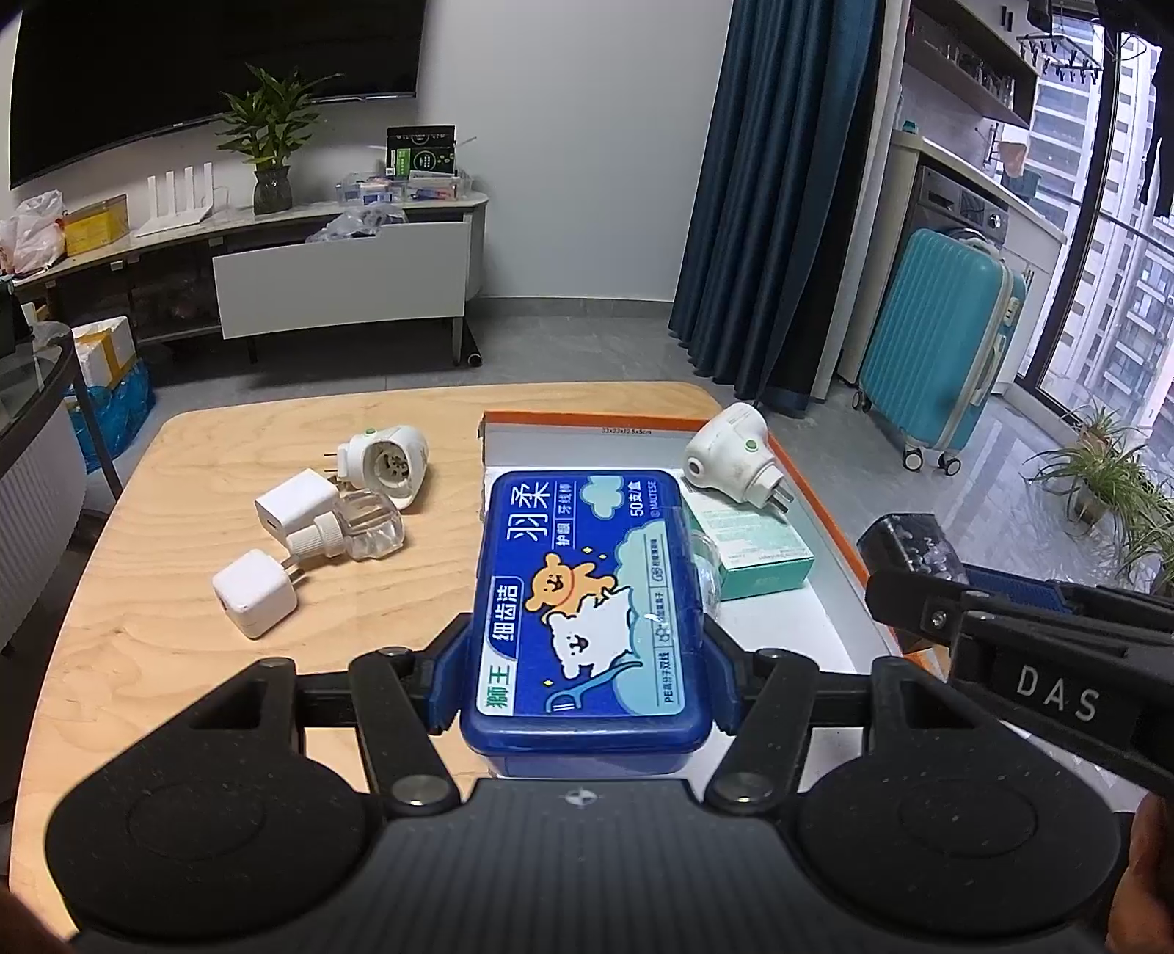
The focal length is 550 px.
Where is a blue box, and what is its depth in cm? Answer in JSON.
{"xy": [585, 671], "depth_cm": 12.1}
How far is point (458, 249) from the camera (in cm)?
110.8
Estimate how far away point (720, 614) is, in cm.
32.8
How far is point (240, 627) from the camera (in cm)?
26.5
